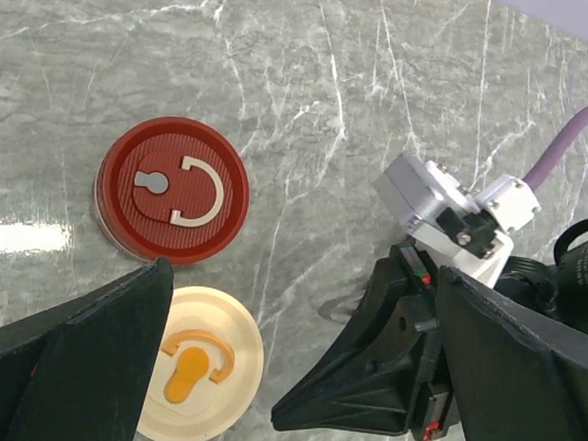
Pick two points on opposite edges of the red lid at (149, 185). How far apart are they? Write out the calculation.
Actual span ≈ 11.6 cm
Edge pixels: (96, 176), (247, 202)
Apparent span = √((247 - 96)² + (202 - 176)²) = 153 px
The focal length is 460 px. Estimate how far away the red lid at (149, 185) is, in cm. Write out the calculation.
Distance from the camera = focal length × actual span / apparent span = 460 × 11.6 / 153 = 34.9 cm
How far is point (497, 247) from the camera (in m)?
0.204
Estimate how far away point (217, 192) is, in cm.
37.5
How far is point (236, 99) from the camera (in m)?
0.466
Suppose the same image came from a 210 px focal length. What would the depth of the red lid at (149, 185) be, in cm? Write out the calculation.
Distance from the camera = focal length × actual span / apparent span = 210 × 11.6 / 153 = 15.9 cm
